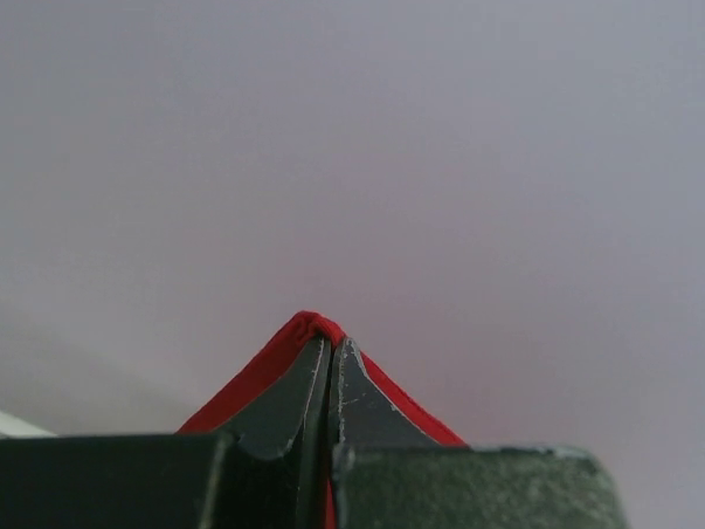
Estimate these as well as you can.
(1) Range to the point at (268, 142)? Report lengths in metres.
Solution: Its depth is about 0.317 m.
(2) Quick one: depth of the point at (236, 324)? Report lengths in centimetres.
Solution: The camera is 40.9 cm from the point at (236, 324).
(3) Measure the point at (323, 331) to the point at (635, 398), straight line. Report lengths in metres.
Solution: Best guess: 0.479 m.
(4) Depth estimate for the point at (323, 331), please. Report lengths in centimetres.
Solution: 14.2 cm or so.
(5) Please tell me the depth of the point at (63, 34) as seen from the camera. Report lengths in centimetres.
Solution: Somewhere near 27.8 cm.
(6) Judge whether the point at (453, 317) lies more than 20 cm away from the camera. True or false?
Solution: True
